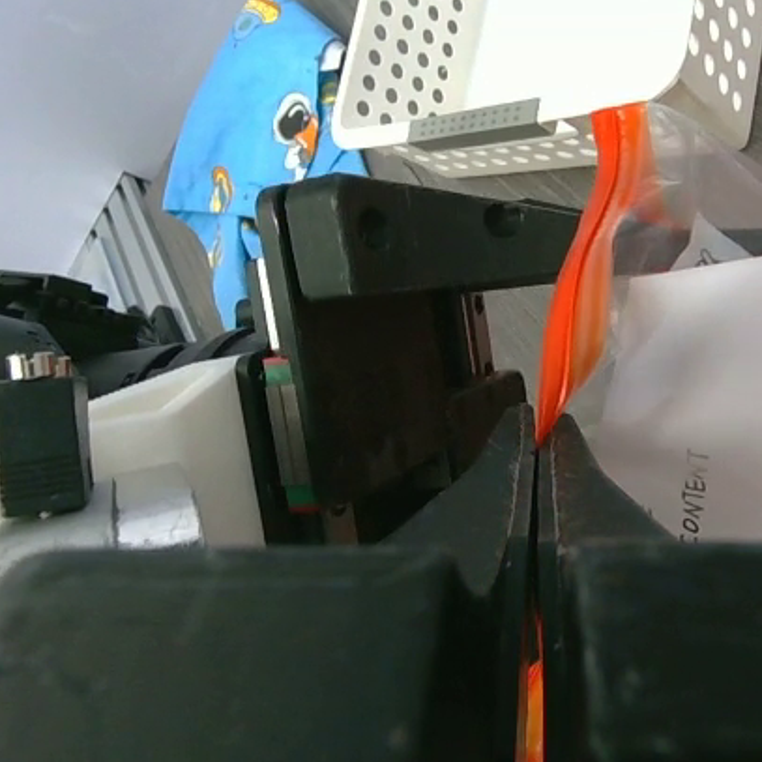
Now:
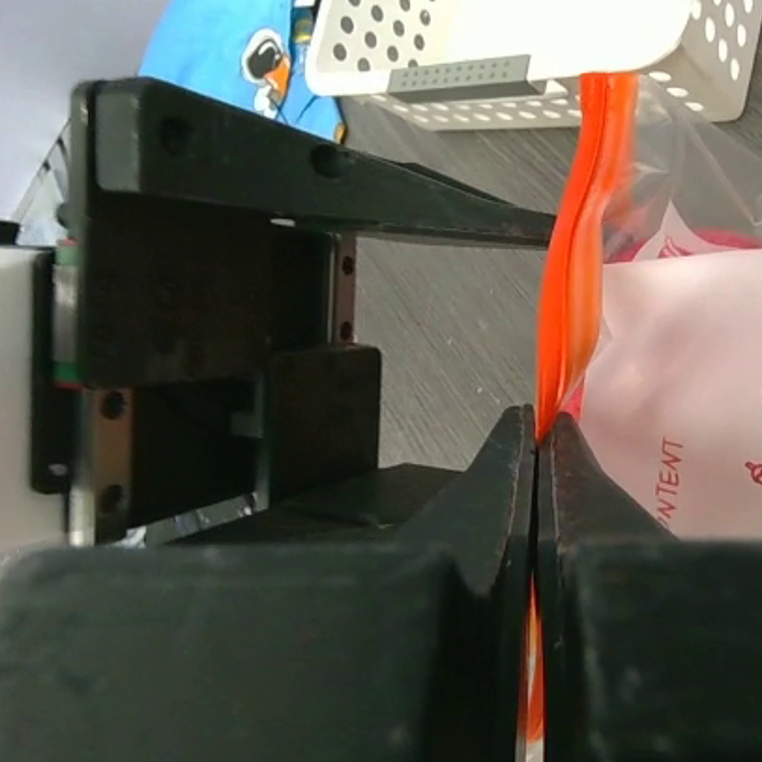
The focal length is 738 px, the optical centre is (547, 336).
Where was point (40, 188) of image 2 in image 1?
[87, 254]
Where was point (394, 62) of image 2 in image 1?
[414, 115]
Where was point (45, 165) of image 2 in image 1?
[92, 233]
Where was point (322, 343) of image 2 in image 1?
moved
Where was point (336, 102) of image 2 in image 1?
[361, 155]
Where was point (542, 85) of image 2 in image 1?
[552, 125]
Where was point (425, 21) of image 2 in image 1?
[443, 76]
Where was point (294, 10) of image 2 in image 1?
[321, 74]
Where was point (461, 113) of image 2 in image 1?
[479, 159]
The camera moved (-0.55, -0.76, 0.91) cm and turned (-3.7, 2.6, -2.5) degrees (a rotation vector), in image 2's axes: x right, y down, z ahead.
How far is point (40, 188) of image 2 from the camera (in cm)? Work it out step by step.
In image 1: (87, 254)
Lens distortion: too large to triangulate
Depth by eye ≈ 72.7 cm
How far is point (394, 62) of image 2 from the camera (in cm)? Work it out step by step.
In image 1: (414, 115)
Lens distortion: small
Without the rotation = (414, 115) rotated by (3.7, -2.6, 2.5) degrees = (387, 53)
Shift in y = 53 − 62 = -9 px, too small to triangulate
Depth by eye ≈ 40.0 cm
